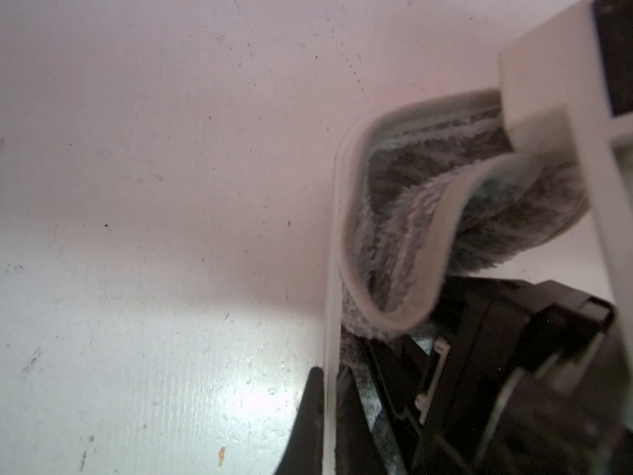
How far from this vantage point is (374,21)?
15.1 centimetres

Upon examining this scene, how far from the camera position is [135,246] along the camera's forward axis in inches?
5.54

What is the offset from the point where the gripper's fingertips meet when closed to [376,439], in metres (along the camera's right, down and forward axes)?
(0.023, 0.035, 0.022)

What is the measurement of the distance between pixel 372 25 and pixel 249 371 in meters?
0.197

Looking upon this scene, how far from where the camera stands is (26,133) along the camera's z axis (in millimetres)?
136

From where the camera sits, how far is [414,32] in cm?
15.4

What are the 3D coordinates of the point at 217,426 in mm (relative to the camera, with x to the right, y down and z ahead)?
(-53, 96, 147)

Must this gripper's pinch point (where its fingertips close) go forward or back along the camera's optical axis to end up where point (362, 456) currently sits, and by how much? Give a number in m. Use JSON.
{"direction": "back", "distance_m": 0.037}

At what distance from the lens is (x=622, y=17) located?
2.26 inches

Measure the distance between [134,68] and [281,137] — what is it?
82 millimetres

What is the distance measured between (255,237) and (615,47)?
141 millimetres

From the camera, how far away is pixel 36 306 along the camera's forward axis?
137 mm

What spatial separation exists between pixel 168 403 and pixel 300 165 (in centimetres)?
13.8

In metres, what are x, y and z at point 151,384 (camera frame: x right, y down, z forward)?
(-0.086, 0.072, 0.143)

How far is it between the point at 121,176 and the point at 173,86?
0.169ft

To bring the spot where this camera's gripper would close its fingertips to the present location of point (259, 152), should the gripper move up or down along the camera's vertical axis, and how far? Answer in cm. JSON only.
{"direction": "up", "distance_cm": 9.3}

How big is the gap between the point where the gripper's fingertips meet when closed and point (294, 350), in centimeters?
5.8

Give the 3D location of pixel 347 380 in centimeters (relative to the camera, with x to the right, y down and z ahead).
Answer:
(1.0, 4.3, 8.5)

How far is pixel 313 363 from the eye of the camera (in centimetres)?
15.2

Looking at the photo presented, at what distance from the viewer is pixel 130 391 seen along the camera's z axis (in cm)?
14.2

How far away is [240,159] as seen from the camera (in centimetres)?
14.5

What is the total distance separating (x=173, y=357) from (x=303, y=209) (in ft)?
0.330
